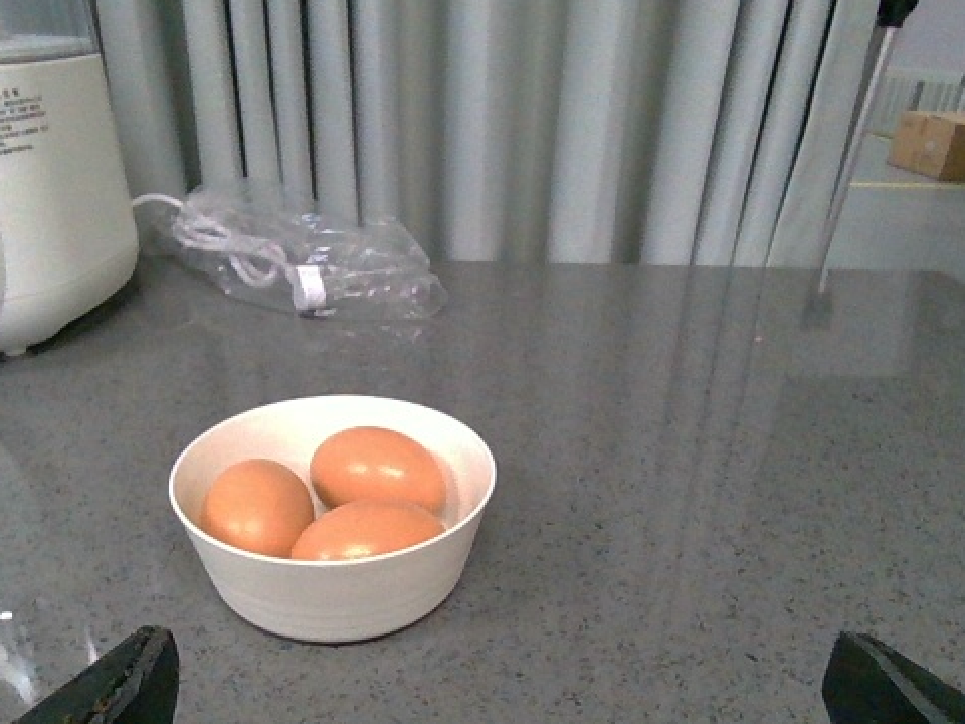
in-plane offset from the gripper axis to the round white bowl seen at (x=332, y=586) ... 0.04 metres left, then 0.09 metres down
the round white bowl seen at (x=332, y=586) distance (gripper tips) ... 0.16 metres
